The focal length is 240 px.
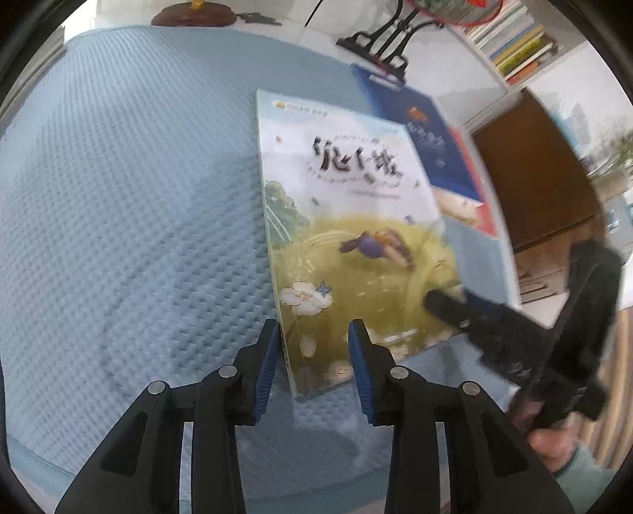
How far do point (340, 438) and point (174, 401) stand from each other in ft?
0.35

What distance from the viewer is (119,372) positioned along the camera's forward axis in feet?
0.27

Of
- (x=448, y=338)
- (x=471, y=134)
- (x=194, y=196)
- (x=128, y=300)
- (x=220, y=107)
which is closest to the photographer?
(x=128, y=300)

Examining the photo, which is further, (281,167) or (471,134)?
(471,134)

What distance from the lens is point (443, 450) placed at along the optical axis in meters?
0.15

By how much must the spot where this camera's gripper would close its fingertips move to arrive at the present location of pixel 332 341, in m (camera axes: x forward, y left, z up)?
(0.004, -0.011, -0.010)

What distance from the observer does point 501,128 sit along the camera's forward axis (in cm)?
42.3

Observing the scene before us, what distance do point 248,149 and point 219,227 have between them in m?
0.06

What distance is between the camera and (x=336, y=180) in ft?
0.56

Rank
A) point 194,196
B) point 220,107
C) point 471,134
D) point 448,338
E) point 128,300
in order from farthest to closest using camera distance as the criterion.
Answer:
point 471,134
point 448,338
point 220,107
point 194,196
point 128,300

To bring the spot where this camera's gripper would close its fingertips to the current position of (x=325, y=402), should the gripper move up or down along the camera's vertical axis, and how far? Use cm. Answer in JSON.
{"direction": "down", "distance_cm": 4.5}

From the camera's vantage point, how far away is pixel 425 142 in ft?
0.84

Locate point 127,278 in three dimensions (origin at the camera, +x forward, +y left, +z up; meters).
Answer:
(0.097, 0.094, -0.007)

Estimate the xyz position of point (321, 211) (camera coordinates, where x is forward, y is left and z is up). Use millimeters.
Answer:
(156, -5, 34)

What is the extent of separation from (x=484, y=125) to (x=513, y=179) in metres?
0.21

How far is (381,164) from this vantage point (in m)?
0.20

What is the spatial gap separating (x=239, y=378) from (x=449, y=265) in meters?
0.20

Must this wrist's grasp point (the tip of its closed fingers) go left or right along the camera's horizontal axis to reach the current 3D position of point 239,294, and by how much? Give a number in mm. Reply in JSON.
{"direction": "left", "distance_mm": 38}

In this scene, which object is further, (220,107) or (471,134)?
(471,134)

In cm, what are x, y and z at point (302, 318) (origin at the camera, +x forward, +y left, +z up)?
(13.1, 0.6, -3.0)

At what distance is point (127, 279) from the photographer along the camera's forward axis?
0.10 m

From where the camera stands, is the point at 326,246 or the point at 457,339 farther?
the point at 457,339

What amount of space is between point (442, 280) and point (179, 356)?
197 millimetres

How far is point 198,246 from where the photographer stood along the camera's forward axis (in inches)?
4.68

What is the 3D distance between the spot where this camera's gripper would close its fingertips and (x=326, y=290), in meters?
0.02

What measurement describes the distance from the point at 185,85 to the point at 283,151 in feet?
0.36

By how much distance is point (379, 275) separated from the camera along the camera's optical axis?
16.0 cm
